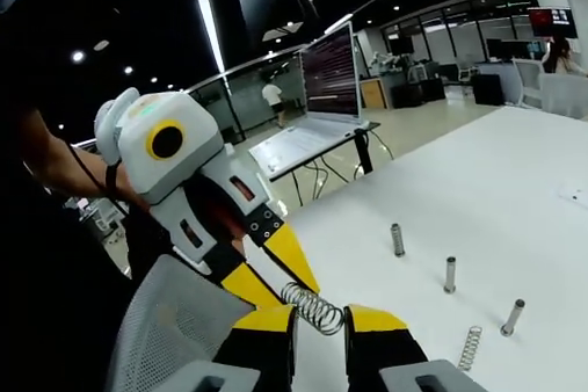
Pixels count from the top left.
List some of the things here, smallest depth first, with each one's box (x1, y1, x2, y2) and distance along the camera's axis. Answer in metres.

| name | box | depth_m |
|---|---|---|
| metal pin | [444, 256, 456, 293] | 0.264 |
| metal pin | [391, 223, 405, 256] | 0.345 |
| computer monitor | [300, 22, 361, 122] | 0.576 |
| laptop | [249, 22, 369, 176] | 0.609 |
| computer monitor | [486, 38, 509, 60] | 3.154 |
| white office chair | [457, 55, 476, 84] | 4.003 |
| white office chair | [407, 64, 428, 84] | 4.447 |
| computer monitor | [389, 37, 414, 56] | 4.458 |

